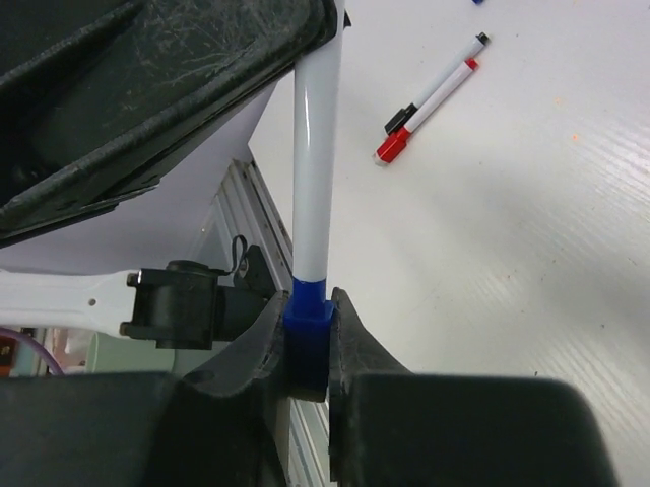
Does the spot at pixel column 36, row 213 appear closer to the camera than the red cap located at column 392, row 149 in this picture? -> Yes.
Next: the black cap located at column 399, row 120 or the dark blue cap located at column 308, row 333, which is closer to the camera? -> The dark blue cap.
What's the camera's distance to the spot at pixel column 155, row 74? -> 8.1 cm.
Can you estimate how far the red cap located at column 392, row 149 is from the black cap located at column 399, row 120? -> 2.5 cm.
The spot at pixel column 622, row 356 is how far from the white barrel located at column 315, row 172? -> 18.8 cm.
Estimate depth: the white barrel located at column 315, row 172. -> 9.8 cm.
Less than 3.3 cm between the lens and the spot at pixel column 166, row 99? -> No.
How far are the spot at pixel column 194, row 215 and the spot at pixel column 36, row 213 from each other? -> 63.8 cm.
